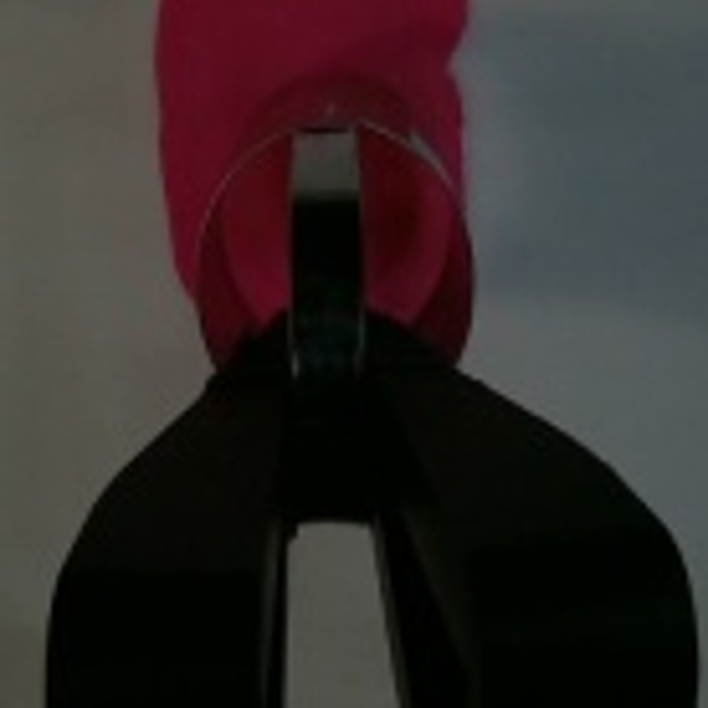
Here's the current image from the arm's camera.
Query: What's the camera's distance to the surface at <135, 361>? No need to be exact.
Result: Roughly 0.25m from the viewpoint.
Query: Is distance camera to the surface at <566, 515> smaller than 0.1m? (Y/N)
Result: Y
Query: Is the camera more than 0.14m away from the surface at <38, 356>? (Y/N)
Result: Y
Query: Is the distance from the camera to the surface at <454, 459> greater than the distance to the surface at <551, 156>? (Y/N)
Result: N
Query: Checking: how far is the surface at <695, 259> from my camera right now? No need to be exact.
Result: Maybe 0.23m.
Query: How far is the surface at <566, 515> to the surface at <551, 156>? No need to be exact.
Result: Approximately 0.16m.
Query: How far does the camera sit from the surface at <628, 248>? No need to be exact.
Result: It's about 0.23m away.
